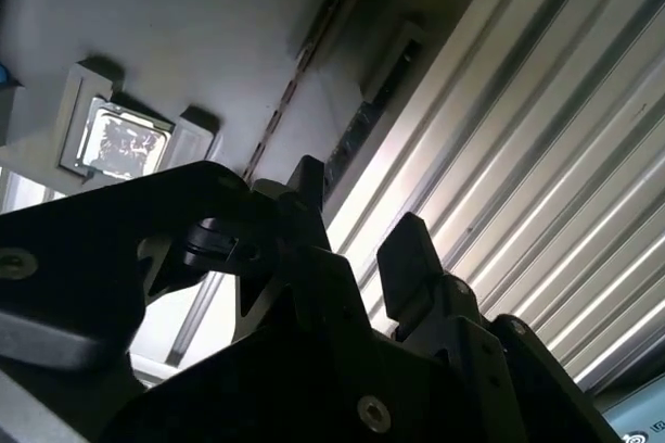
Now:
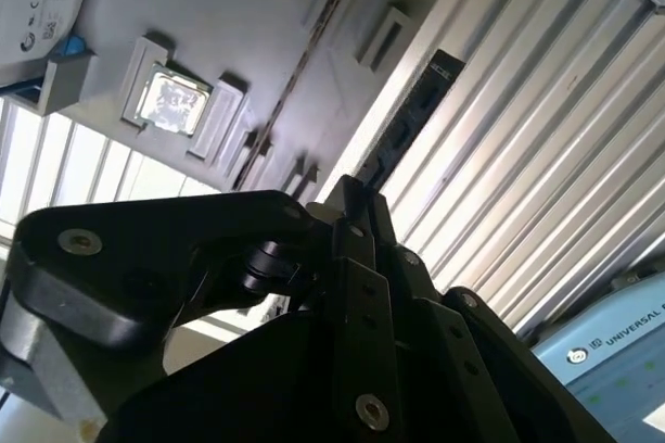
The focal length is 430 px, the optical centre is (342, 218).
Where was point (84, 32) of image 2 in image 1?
[4, 57]
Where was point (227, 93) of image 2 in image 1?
[192, 134]
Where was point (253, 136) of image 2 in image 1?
hidden
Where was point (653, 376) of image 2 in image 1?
out of view
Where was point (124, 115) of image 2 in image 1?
[62, 162]
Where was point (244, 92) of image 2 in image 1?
[215, 132]
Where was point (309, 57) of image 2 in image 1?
[297, 87]
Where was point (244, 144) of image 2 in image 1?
hidden
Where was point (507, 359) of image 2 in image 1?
on the gripper
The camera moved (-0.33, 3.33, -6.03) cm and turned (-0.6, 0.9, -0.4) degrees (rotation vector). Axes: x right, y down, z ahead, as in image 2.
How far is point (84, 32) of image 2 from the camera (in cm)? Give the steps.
Match in image 1: (4, 57)
Lens distortion: small
Corrected for the turn = (4, 57) rotated by (0.6, -0.9, 0.4) degrees = (-7, 47)
Shift in x = -7 - 84 = -91 px
Pixels from centre = -7 - 342 = -349 px
Depth = (focal length · move right - pixels from centre · move ahead) / shift = (430 · (-0.33) - (-349) · (-6.03)) / (-91) = (-141.9 - 2104.47) / (-91) = -2246.37 / (-91) = 24.7 cm
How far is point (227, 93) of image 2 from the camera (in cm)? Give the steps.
Match in image 1: (192, 134)
Lens distortion: small
Corrected for the turn = (192, 134) rotated by (0.6, -0.9, 0.4) degrees = (185, 128)
Shift in x = 185 - 227 = -42 px
Pixels from centre = 185 - 342 = -157 px
Depth = (focal length · move right - pixels from centre · move ahead) / shift = (430 · (-0.33) - (-157) · (-6.03)) / (-42) = (-141.9 - 946.71) / (-42) = -1088.61 / (-42) = 25.9 cm
